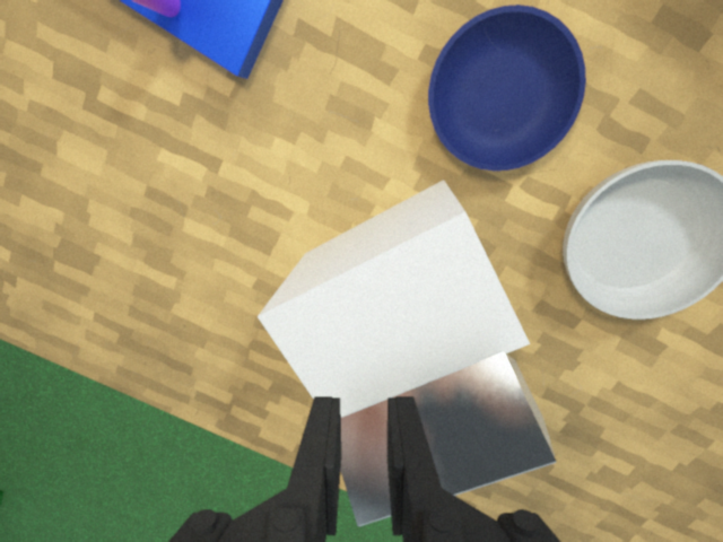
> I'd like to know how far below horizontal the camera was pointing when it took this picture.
70 deg
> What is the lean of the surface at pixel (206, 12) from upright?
90 deg
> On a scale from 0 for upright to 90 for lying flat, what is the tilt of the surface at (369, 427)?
54 deg
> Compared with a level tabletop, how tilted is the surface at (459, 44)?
50 deg
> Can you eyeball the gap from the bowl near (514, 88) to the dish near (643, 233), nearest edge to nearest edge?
1.3 in
